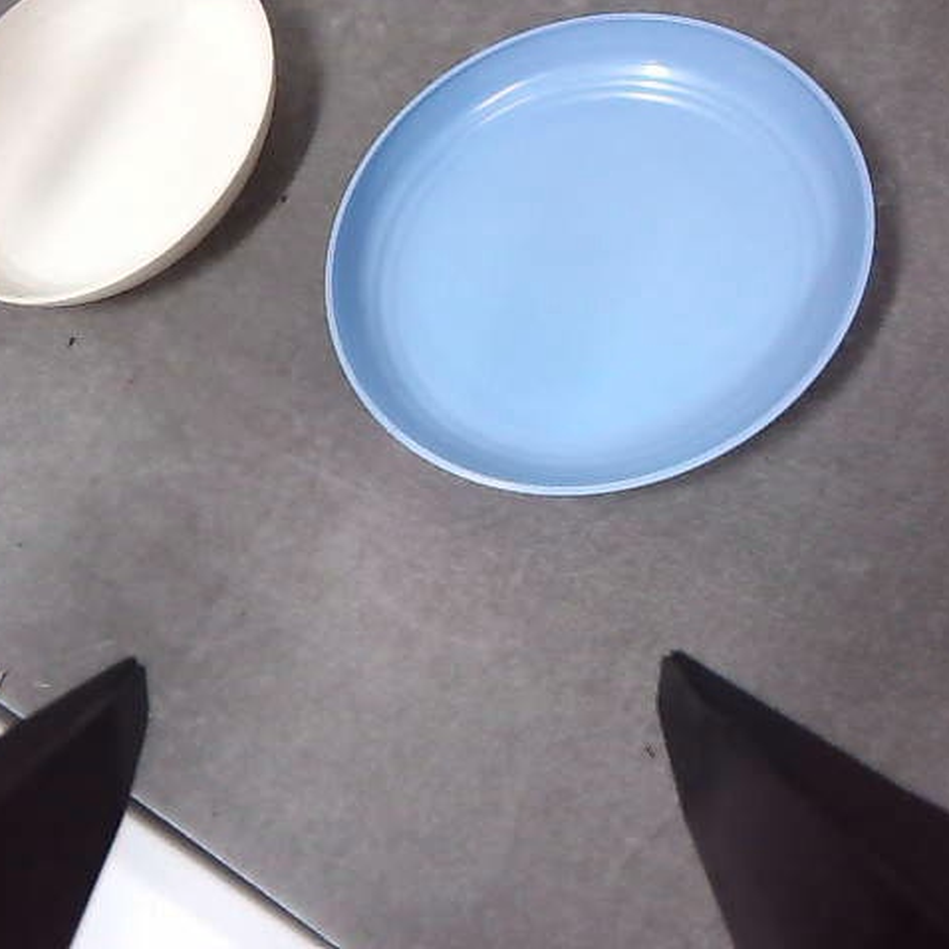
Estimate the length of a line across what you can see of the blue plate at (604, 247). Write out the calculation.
Physical size ≈ 19.9 cm
Opposite edges: (328, 255), (874, 255)
Apparent size = 874 − 328 = 546 px
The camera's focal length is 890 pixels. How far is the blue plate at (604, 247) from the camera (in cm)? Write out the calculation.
Distance = focal length × physical size / apparent size = 890 × 19.9 / 546 = 32.4 cm
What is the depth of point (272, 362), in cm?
39.0
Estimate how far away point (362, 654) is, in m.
0.34
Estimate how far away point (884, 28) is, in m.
0.35
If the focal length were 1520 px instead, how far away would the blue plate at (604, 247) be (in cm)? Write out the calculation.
Distance = focal length × physical size / apparent size = 1520 × 19.9 / 546 = 55.4 cm
